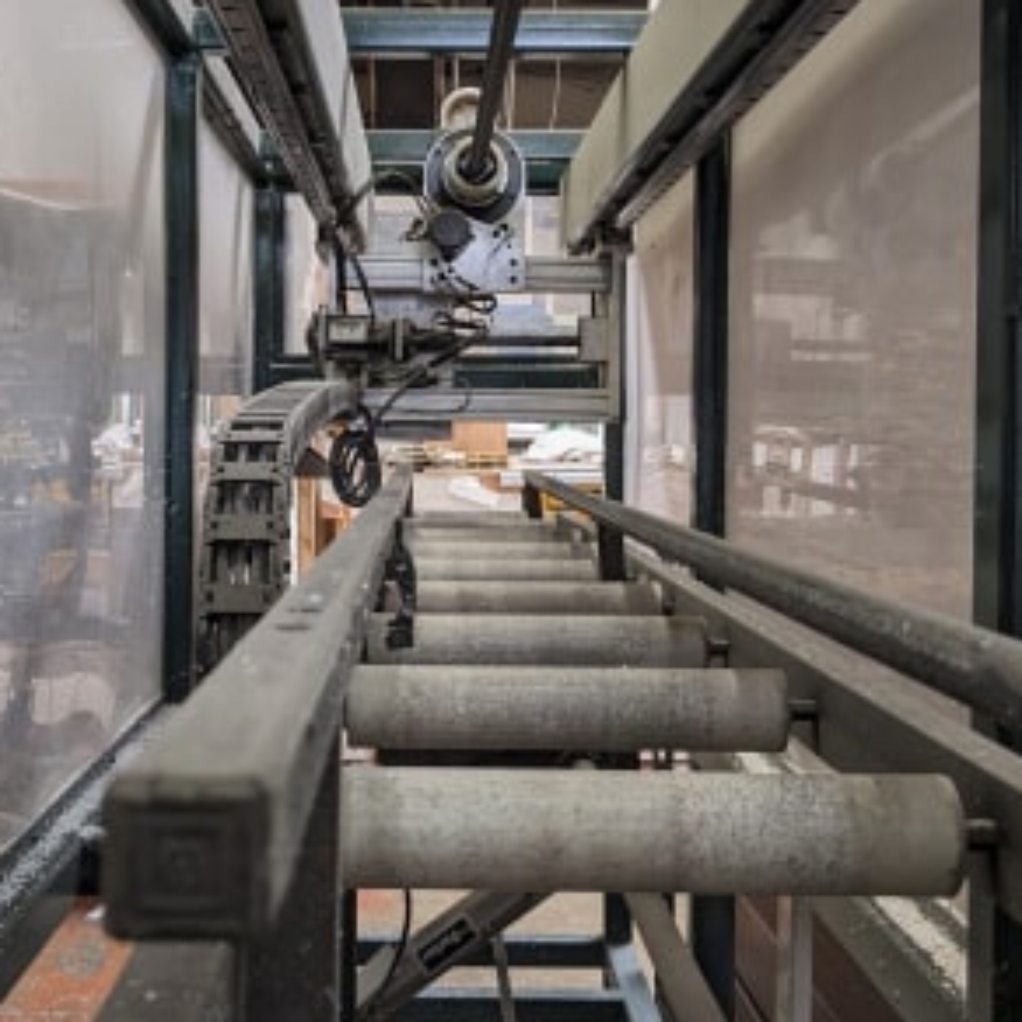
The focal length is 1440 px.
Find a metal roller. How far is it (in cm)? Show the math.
Pixel: (649, 831)
Endpoints: (341, 824), (964, 838)
Apparent size = √((964 - 341)² + (838 - 824)²) = 623 px
True size ≈ 42.9 cm
Depth = focal length × true size / apparent size = 1440 × 42.9 / 623 = 99.2 cm
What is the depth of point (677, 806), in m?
0.995
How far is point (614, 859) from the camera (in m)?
0.996
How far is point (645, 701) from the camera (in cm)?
124.6
